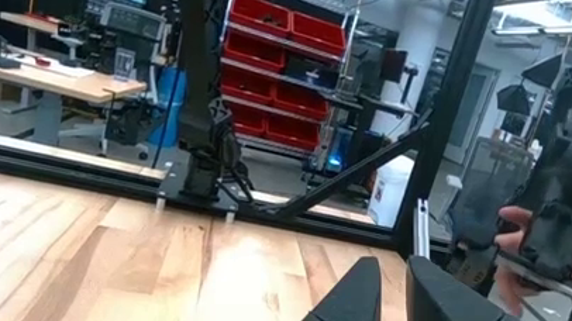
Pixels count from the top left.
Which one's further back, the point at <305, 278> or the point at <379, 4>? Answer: The point at <379, 4>.
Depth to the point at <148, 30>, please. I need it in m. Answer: 3.62 metres.
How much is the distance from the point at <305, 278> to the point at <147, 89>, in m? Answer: 2.19 metres.
